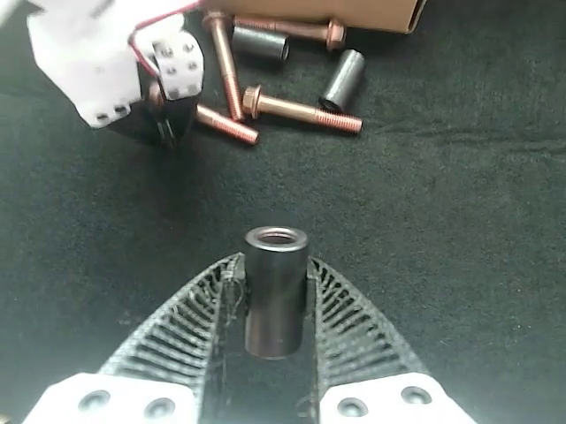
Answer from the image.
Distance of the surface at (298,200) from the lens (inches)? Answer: 10.0 in from the camera.
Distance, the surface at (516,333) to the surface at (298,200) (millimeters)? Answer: roughly 143 mm
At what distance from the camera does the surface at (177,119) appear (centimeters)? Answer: Estimated at 22.8 cm.
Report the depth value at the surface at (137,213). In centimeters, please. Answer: Maybe 27.2 cm.
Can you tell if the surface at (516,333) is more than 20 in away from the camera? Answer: no
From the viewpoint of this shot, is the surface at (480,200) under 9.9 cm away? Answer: no
